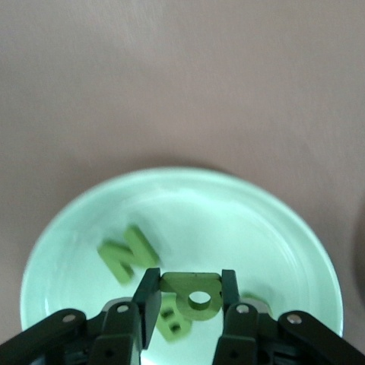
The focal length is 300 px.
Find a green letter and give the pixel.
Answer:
(192,297)

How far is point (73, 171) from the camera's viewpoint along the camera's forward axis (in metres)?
0.196

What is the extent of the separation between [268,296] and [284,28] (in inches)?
6.62

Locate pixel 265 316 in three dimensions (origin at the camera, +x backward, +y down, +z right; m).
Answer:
(-0.118, 0.055, 0.034)

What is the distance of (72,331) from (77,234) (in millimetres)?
89

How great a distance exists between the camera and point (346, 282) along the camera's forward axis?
0.629 feet

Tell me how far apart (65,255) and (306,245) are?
150mm

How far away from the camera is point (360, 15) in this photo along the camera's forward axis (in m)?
0.160

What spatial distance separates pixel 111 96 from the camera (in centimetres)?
18.4

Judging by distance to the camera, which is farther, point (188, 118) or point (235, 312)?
point (188, 118)

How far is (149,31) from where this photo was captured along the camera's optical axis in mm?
174

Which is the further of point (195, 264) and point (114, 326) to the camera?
point (195, 264)

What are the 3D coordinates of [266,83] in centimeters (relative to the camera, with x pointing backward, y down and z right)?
(-17.3, -5.9, 5.0)

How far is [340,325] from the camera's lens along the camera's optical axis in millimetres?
169

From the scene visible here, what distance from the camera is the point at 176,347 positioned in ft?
0.686

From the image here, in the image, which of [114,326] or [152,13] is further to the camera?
[152,13]

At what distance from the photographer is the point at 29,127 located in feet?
0.635

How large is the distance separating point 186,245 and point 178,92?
9.6 cm
